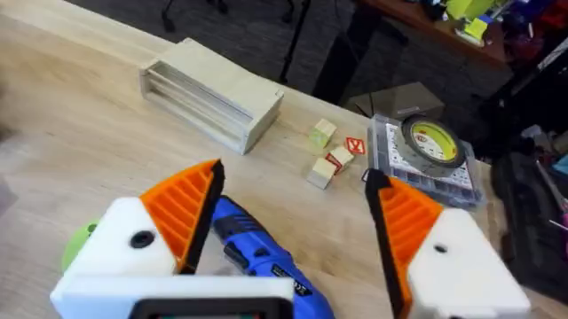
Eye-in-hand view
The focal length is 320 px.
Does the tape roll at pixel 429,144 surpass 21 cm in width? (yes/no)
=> no
